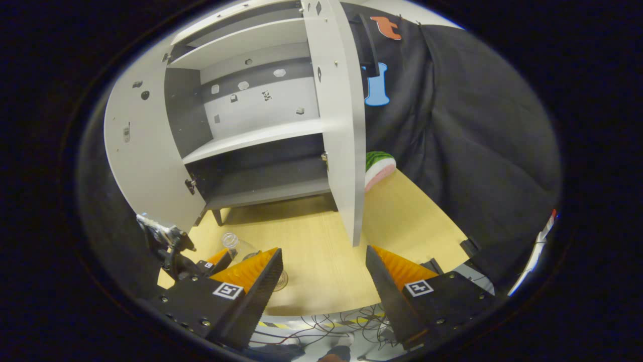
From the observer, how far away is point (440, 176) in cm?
86.2

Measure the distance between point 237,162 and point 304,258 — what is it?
59.0 cm

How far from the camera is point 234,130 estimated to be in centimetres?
60.5

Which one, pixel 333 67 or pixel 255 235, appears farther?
pixel 255 235

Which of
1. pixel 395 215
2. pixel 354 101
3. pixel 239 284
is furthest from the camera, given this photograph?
pixel 395 215

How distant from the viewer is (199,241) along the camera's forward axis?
537mm

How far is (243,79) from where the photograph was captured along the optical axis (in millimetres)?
480

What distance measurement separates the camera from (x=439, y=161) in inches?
32.67

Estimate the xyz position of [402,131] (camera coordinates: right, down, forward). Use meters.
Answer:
(0.444, -0.337, 0.772)

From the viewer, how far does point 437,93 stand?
2.008 ft

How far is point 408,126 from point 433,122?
0.207m

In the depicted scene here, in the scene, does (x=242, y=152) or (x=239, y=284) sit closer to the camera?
(x=239, y=284)

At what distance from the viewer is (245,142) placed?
1.295ft

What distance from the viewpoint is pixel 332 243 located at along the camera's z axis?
487 millimetres

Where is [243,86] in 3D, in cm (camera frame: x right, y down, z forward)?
(-33.4, -47.4, 50.2)

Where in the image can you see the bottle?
(235, 246)

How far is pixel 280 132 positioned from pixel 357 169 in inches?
12.01

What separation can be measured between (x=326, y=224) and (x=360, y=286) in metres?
0.274
